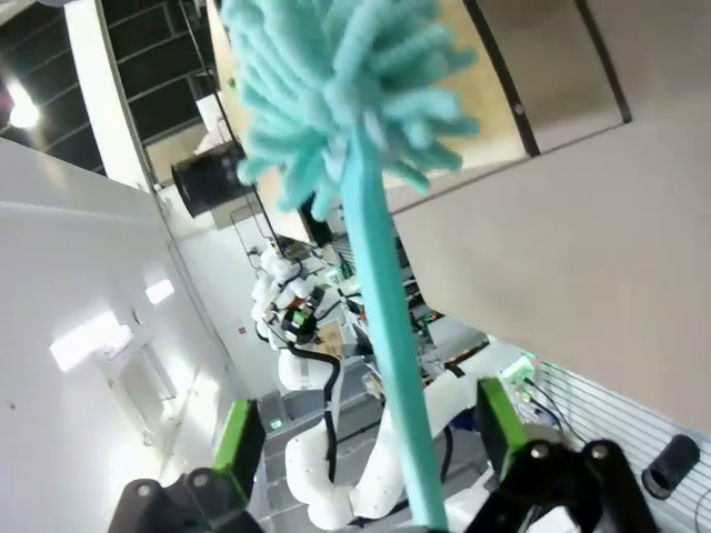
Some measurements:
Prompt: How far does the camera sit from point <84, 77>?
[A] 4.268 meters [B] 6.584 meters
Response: [A]

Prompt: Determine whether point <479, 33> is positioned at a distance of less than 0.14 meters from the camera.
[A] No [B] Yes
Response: [A]

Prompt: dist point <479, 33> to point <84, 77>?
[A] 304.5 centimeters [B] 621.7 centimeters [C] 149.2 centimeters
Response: [B]

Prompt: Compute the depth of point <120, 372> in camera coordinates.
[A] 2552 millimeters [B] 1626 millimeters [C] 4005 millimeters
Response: [A]

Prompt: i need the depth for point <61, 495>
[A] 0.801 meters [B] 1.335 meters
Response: [B]

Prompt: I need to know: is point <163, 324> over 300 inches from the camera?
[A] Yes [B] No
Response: [B]

